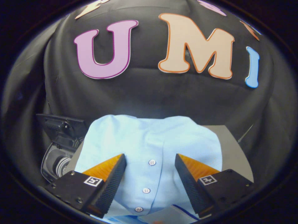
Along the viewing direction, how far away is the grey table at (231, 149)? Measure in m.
0.156 metres

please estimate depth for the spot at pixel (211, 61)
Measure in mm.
265 millimetres

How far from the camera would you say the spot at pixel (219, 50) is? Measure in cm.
23.1 centimetres

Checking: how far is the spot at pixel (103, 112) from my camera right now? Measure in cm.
48.6 centimetres

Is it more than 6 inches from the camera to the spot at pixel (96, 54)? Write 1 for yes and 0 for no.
1

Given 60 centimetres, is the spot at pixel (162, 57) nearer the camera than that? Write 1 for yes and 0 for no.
1

